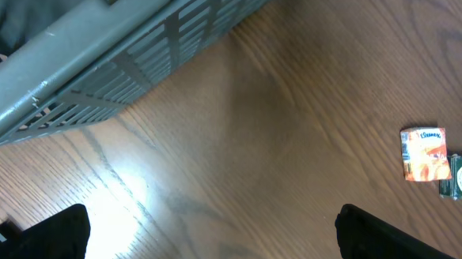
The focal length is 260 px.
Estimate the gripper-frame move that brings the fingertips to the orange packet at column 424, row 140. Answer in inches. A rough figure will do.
12 in to the right, 4 in down, 10 in forward
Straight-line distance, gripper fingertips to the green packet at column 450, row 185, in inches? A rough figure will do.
~18 in
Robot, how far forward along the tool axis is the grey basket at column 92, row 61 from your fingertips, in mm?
~48 mm
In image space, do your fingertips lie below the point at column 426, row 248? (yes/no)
no
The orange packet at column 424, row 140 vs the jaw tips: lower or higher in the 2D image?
higher
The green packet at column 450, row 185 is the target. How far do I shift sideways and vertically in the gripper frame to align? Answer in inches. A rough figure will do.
14 in to the right, 6 in down
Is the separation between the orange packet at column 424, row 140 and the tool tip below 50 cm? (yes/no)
yes
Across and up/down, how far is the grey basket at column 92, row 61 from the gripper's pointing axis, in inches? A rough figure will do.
2 in to the left, 2 in up
